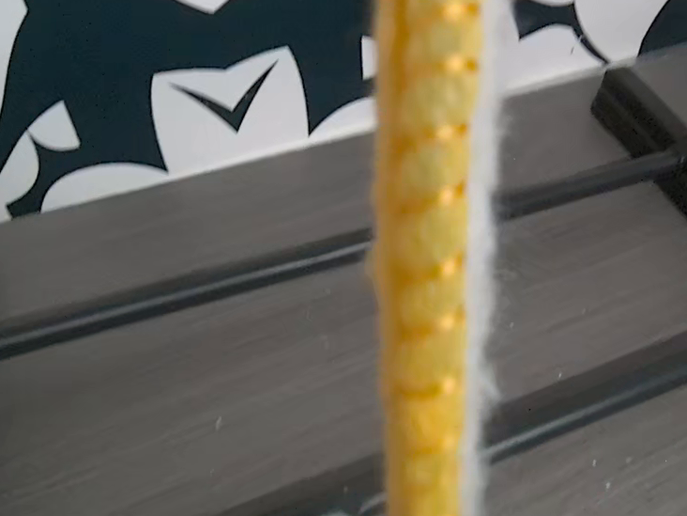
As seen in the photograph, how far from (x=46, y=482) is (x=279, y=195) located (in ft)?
0.804

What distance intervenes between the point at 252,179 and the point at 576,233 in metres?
0.260

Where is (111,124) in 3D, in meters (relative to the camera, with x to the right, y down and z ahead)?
(-0.172, -0.094, 0.506)

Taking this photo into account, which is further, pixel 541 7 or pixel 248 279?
pixel 541 7

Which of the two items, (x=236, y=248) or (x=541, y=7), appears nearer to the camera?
(x=236, y=248)

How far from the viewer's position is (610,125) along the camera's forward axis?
543 millimetres

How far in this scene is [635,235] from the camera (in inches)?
18.36

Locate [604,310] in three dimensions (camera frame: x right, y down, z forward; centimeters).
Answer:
(18.5, 3.5, 42.2)

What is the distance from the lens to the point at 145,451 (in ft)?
1.212

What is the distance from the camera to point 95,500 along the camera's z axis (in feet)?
1.157

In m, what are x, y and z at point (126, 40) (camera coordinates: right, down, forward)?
(-0.150, -0.143, 0.472)

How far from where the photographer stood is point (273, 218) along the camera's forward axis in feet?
1.605

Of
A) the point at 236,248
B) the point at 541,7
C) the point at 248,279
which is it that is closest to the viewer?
the point at 248,279

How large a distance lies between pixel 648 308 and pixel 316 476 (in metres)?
0.253

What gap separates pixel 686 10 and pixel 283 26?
451mm

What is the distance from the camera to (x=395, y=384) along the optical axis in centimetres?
5.8

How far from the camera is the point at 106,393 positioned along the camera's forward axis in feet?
1.294

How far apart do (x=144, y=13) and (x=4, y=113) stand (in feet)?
0.384

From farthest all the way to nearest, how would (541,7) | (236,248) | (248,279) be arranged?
1. (541,7)
2. (236,248)
3. (248,279)

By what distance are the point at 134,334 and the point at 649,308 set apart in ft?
1.147

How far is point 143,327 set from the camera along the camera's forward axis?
1.398 ft

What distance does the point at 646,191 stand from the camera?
499 millimetres
